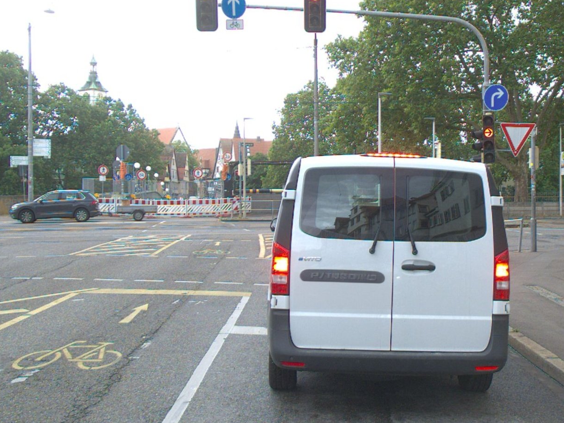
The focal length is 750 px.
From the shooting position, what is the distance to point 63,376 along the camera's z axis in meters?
6.76

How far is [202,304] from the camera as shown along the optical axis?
1092 centimetres

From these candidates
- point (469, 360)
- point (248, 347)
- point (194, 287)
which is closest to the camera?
point (469, 360)

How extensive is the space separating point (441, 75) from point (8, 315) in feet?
115

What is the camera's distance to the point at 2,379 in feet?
21.8

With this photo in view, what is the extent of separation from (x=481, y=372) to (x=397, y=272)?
3.06 feet

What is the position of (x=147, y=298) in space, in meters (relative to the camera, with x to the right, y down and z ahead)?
(-2.00, 1.25, 11.49)

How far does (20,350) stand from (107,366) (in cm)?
130

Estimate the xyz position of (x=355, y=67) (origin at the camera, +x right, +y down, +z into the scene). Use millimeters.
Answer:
(4394, -8187, 44308)

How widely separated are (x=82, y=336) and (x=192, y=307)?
2340mm

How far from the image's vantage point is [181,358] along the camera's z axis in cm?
744

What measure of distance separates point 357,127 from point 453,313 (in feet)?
142

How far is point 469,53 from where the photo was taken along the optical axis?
44710 millimetres

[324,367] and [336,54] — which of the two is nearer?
[324,367]

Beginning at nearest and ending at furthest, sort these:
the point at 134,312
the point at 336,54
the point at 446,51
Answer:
the point at 134,312 → the point at 446,51 → the point at 336,54

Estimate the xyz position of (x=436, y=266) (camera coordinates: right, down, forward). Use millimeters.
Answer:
(1116, 380, 5339)

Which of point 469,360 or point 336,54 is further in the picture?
point 336,54

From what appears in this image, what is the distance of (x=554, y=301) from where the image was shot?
10918 millimetres

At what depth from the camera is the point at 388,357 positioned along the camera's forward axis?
5291 millimetres

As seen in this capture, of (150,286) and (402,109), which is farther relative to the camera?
(402,109)

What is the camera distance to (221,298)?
11545 mm

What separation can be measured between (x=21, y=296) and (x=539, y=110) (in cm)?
4570

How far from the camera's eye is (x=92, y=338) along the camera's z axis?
839 centimetres
